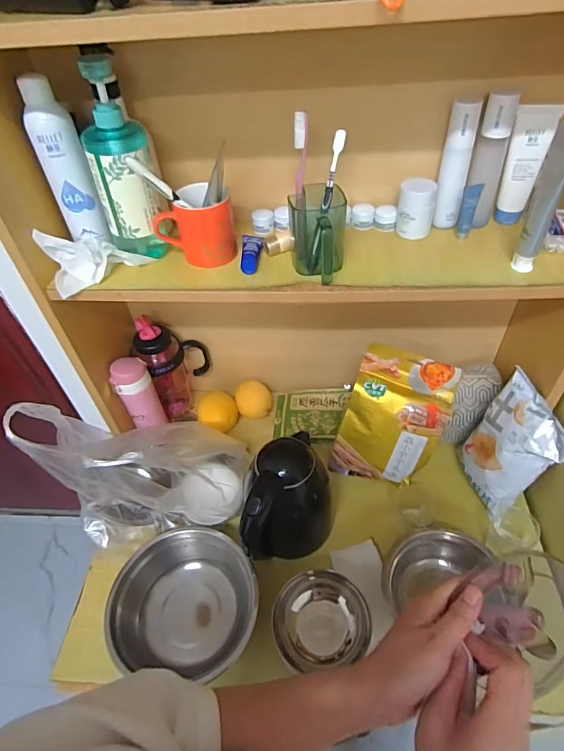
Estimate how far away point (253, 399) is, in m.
0.956
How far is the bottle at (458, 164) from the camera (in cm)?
62.8
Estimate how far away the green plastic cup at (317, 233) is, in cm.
59.8
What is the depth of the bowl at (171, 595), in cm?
72.0
